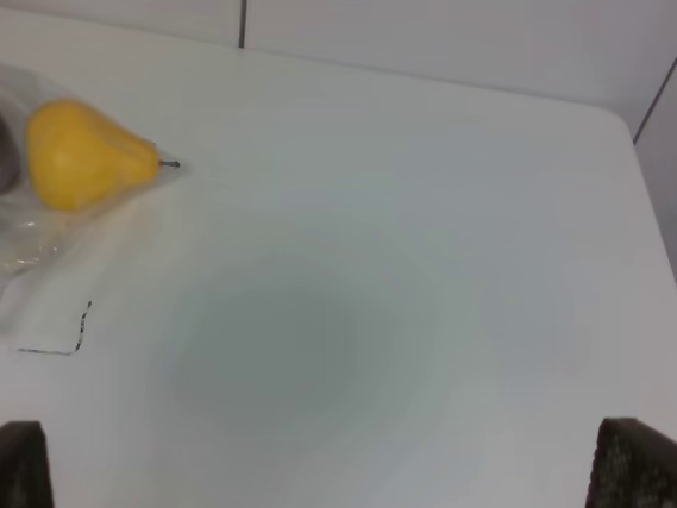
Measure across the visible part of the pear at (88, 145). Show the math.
Actual size ~ 7.1 cm
Opposite edges: (71, 100), (109, 196)
Size in the image = sqrt((109 - 71)**2 + (196 - 100)**2) = 103 px
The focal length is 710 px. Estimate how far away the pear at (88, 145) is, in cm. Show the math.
Depth = focal length * actual size / size in the image = 710 * 7.1 / 103 = 48.9 cm
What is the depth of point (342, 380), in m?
0.46
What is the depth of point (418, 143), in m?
0.64
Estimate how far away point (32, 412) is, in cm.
42.5
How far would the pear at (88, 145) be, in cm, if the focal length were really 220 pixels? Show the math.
Depth = focal length * actual size / size in the image = 220 * 7.1 / 103 = 15.2 cm
